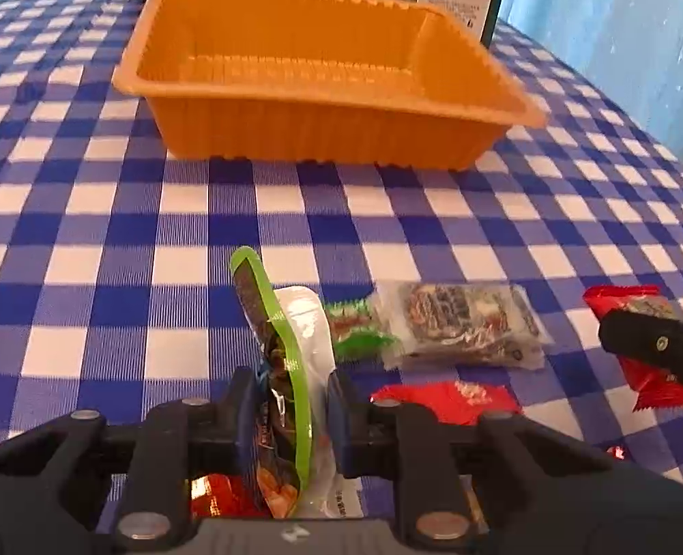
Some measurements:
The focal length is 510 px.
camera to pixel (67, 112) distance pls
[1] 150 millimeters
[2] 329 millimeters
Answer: 2
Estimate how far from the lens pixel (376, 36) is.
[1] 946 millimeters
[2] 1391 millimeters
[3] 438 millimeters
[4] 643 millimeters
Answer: 3
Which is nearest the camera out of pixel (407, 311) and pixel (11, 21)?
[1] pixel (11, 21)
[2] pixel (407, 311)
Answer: 2
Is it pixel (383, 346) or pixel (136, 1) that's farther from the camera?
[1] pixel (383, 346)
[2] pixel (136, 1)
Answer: 2
